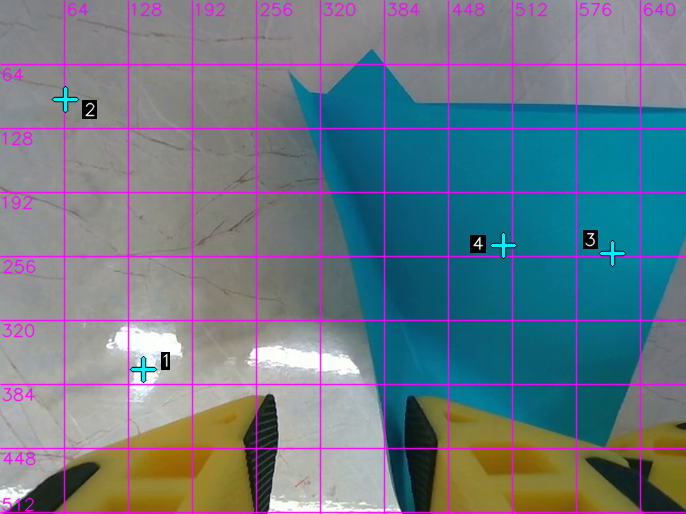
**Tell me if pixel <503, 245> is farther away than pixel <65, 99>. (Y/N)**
Y.

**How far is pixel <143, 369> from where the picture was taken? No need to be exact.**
11 cm or so.

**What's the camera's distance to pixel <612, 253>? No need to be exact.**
I'd estimate 13 cm.

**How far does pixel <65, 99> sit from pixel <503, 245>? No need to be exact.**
That's roughly 12 cm.

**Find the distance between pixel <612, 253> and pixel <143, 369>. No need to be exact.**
It's about 14 cm.

